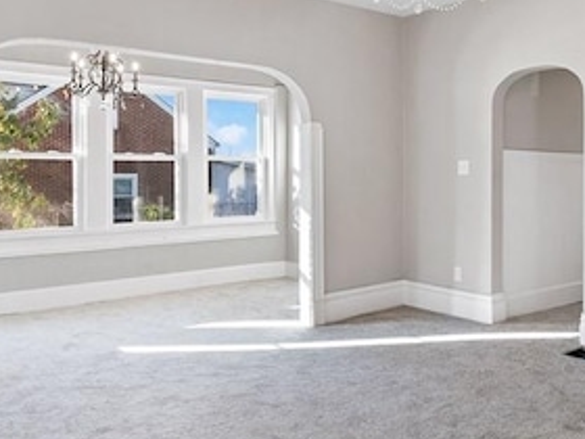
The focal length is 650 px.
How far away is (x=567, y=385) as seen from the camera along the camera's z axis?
3748 millimetres

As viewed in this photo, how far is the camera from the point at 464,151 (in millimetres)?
5475

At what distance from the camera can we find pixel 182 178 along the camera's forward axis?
761 cm

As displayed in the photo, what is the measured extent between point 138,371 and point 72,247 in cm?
269

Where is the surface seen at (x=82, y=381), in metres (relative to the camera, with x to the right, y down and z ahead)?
(-1.24, 0.98, 4.41)

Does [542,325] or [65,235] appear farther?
[65,235]

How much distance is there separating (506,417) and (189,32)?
3421 mm

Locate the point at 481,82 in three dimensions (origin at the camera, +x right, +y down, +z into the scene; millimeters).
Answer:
(1598, -1153, 5247)

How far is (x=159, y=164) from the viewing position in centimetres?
757

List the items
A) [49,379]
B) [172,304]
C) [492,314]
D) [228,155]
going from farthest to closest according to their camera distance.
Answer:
[228,155]
[172,304]
[492,314]
[49,379]

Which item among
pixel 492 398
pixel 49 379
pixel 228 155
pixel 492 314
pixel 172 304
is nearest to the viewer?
pixel 492 398

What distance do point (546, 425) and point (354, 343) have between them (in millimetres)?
1899

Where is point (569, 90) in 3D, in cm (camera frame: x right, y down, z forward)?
(267, -124, 586)

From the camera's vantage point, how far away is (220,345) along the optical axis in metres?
5.06

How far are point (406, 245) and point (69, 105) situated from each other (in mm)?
3649

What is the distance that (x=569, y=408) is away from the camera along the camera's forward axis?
3.40 meters

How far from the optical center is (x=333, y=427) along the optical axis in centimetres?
338

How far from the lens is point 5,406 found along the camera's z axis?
4.03m

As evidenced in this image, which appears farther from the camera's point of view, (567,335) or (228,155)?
(228,155)

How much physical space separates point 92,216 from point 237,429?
4128 mm

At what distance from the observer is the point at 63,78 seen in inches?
268

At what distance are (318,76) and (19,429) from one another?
132 inches

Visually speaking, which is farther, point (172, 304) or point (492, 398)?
point (172, 304)
